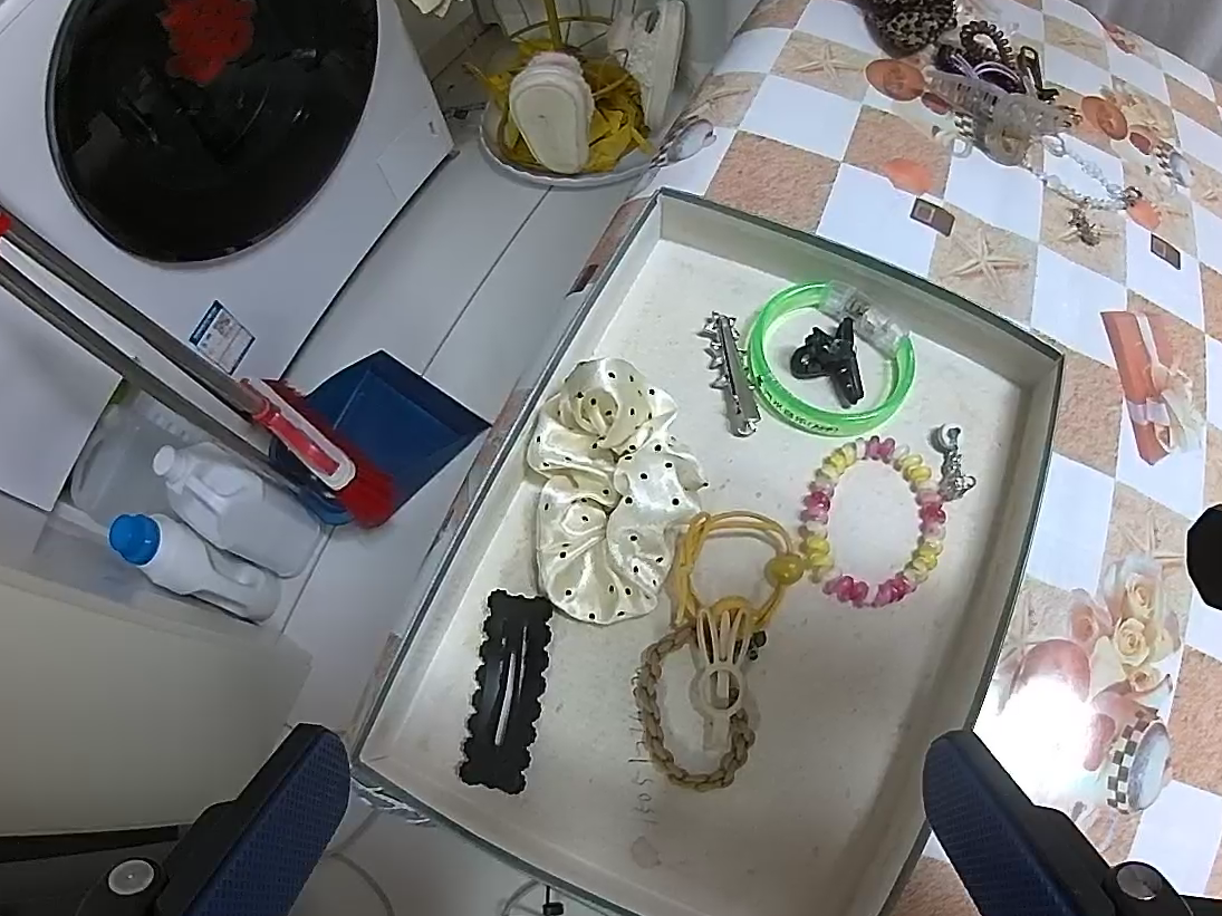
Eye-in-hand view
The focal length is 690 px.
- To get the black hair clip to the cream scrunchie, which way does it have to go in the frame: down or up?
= up
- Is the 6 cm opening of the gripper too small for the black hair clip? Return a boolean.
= false
